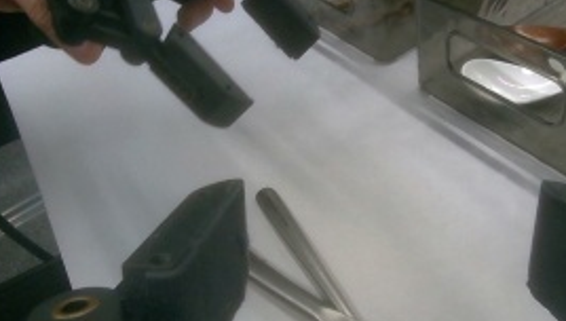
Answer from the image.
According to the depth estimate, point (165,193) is 31.8 centimeters from the camera.
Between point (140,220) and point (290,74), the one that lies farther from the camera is point (290,74).
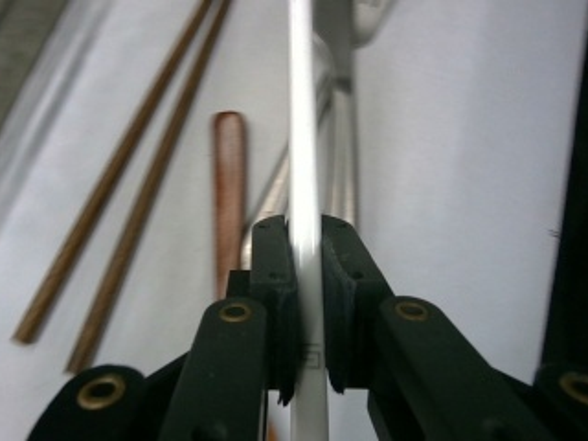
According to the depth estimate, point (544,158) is 18.3 centimeters from the camera.
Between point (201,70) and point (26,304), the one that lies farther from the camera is point (201,70).
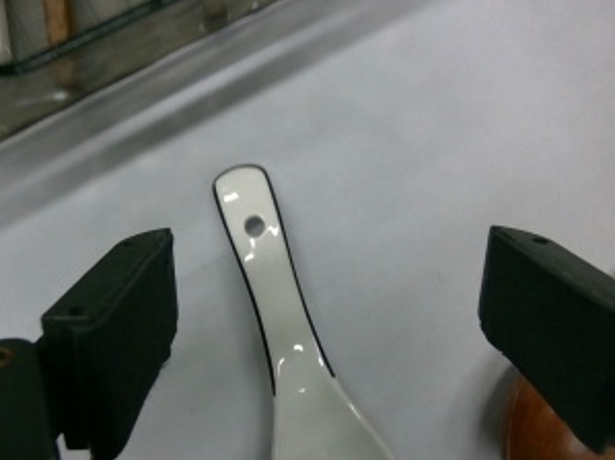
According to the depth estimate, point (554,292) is 7.8 centimeters from the camera.
